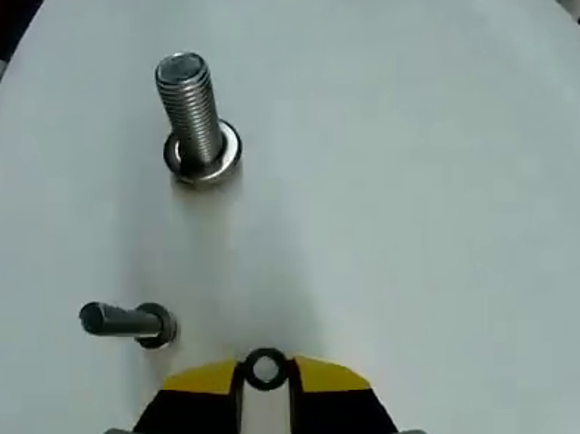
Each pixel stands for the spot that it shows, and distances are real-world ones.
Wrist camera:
For the log: distance between the spot at pixel 396,243 and the spot at pixel 355,169? Answer in a sentence.
A straight line from the spot at pixel 396,243 to the spot at pixel 355,169 would be 0.044 meters long.
Tell me how far into the scene the spot at pixel 396,243 sits, measured from the camera. Answer in a sentence.
From the viewpoint of this photo, the spot at pixel 396,243 is 0.147 meters away.
Guess how far the spot at pixel 44,324 is from the lens. Answer in a sentence.
Looking through the camera, the spot at pixel 44,324 is about 0.114 meters away.
What is the distance between the spot at pixel 40,242 and the spot at pixel 454,146, measured point to point? Answer in a sentence.
Between the spot at pixel 40,242 and the spot at pixel 454,146, the distance is 0.251 meters.
